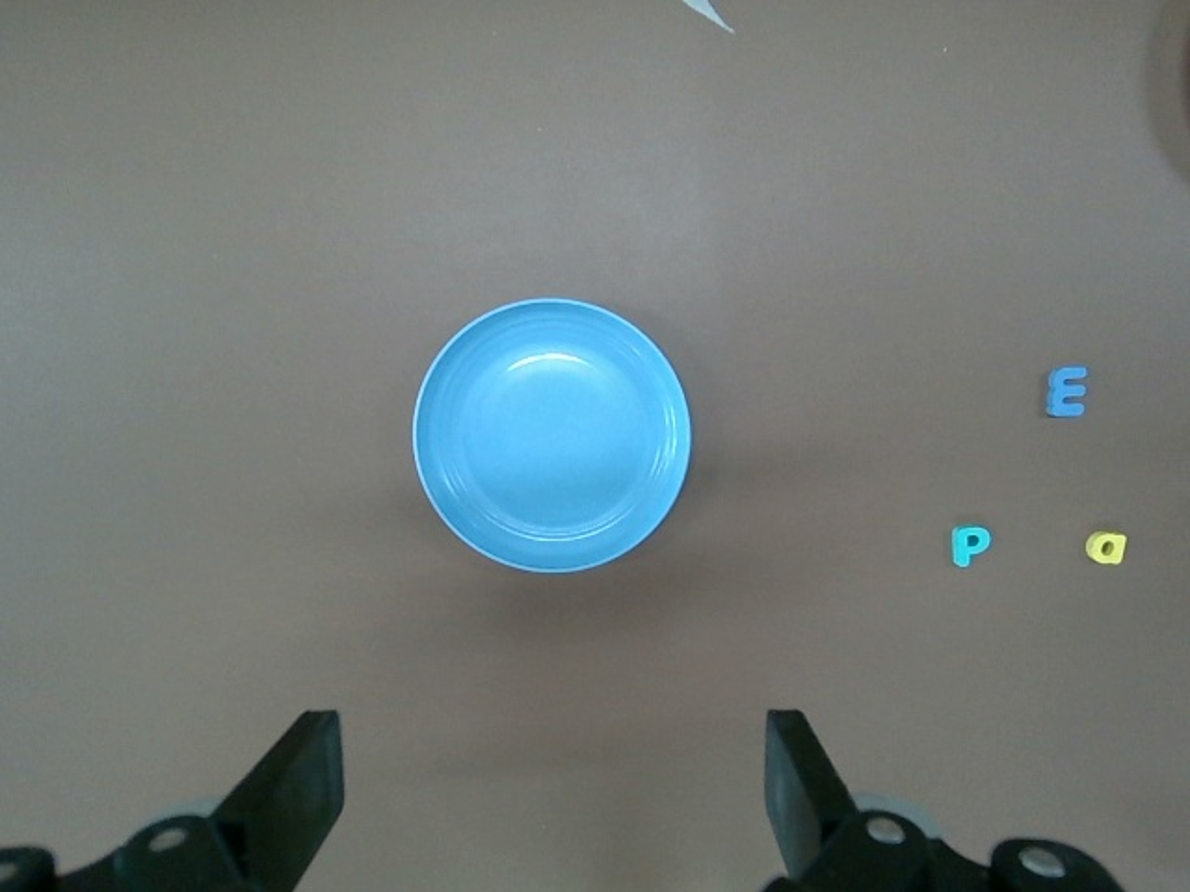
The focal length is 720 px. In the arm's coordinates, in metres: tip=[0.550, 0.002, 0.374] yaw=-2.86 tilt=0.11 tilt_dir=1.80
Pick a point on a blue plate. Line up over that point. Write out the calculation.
Blue plate: pixel (551, 417)
Spot straight below the gripper: (589, 438)
Offset right in the picture: about -0.028 m
Offset up in the picture: about 0.016 m
Picture right, in the arm's axes = (cos(yaw), sin(yaw)) = (cos(-2.86), sin(-2.86)) = (-0.961, -0.278)
Picture up, in the arm's axes = (-sin(yaw), cos(yaw)) = (0.278, -0.961)
Move = offset right * picture right + offset up * picture up = -0.028 * (-0.961, -0.278) + 0.016 * (0.278, -0.961) = (0.031, -0.008) m
Goal = tip + move = (0.550, 0.002) + (0.031, -0.008) = (0.581, -0.006) m
Length of the move = sqrt(0.031^2 + (-0.008)^2) = 0.032 m
Lined up already (within 0.02 m)? 0.032 >= 0.02, so no
